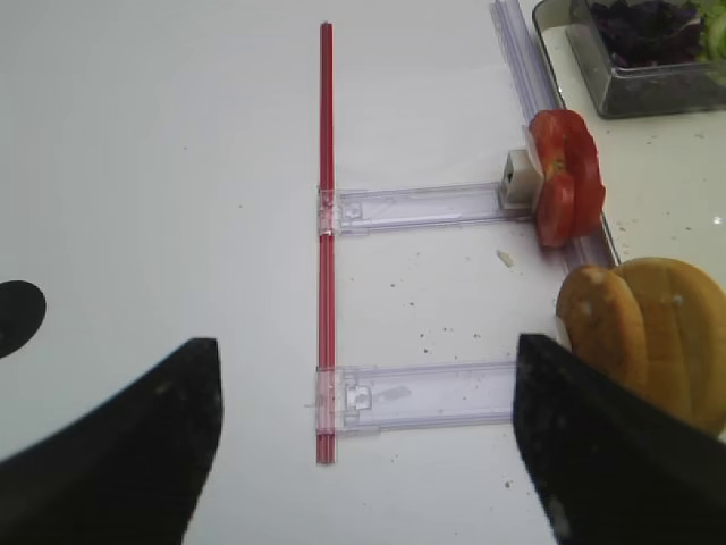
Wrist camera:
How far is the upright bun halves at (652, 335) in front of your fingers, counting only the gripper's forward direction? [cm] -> 13.3cm
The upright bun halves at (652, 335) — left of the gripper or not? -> no
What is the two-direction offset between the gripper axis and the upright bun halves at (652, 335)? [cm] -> right by 14.0cm / down by 6.9cm
